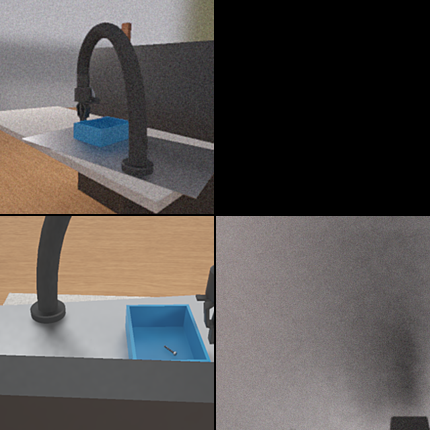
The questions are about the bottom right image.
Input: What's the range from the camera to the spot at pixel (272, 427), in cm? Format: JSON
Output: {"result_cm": 13.7}
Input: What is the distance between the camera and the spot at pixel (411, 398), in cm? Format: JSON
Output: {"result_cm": 13.2}
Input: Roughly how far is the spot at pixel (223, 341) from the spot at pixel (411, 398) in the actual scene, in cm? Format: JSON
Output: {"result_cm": 4.8}
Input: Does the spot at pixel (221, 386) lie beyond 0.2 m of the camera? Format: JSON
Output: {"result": false}
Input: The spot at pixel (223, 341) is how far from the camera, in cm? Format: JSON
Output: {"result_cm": 13.3}
